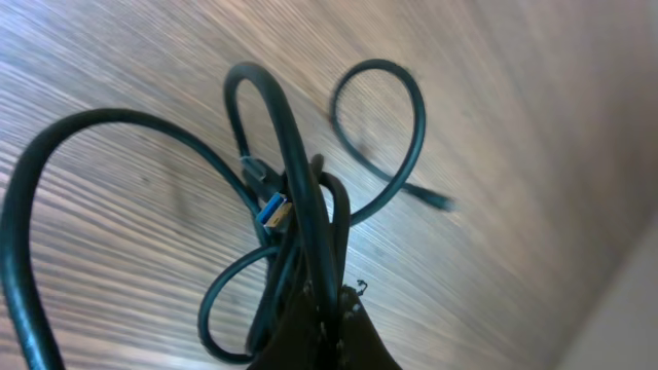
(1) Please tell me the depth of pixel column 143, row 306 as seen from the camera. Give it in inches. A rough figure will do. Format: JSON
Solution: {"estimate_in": 9}
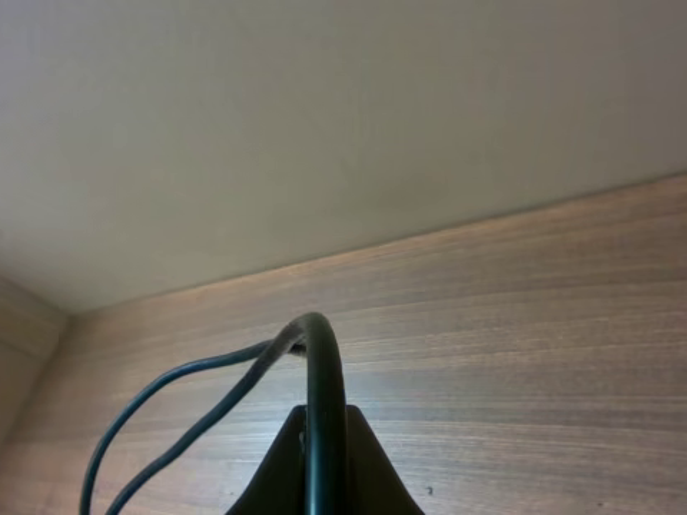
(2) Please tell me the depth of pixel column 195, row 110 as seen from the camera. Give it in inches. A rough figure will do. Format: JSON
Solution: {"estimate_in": 19}
